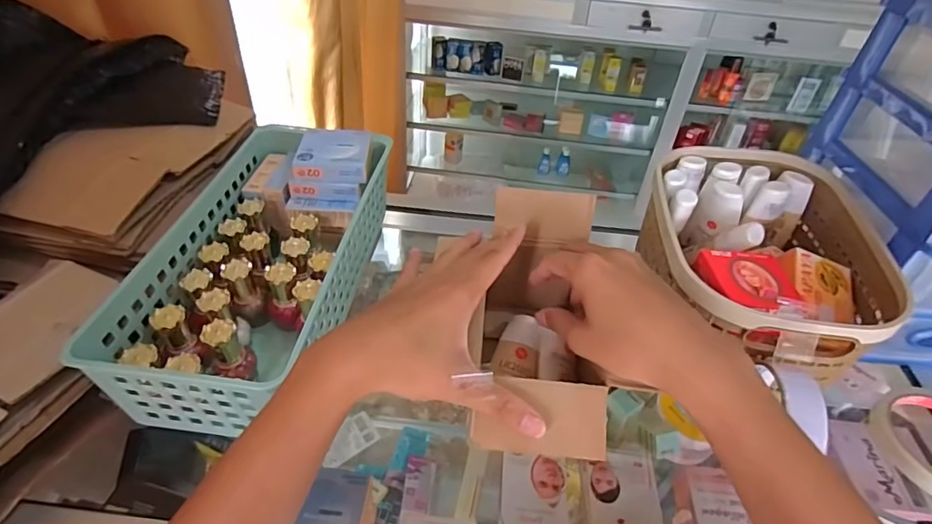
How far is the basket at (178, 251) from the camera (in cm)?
41.7
